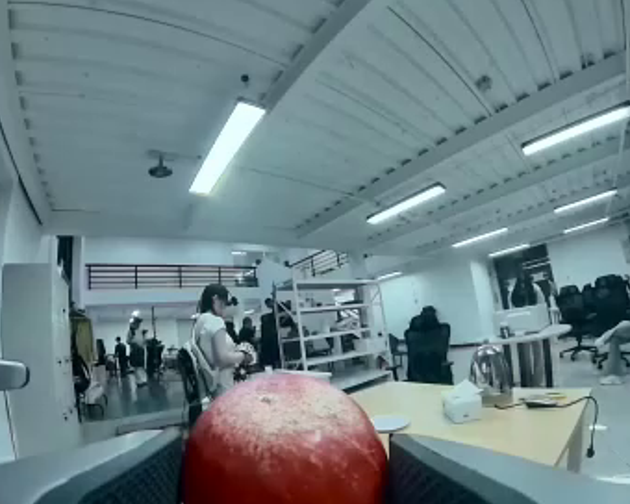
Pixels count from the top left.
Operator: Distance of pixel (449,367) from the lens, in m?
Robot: Roughly 2.375 m.
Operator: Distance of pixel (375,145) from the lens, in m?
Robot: Roughly 2.942 m.
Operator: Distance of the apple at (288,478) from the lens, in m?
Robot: Roughly 0.056 m.
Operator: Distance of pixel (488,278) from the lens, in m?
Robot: Roughly 5.696 m.
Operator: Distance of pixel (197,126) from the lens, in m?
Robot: Roughly 2.210 m.
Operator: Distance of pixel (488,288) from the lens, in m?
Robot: Roughly 5.611 m.
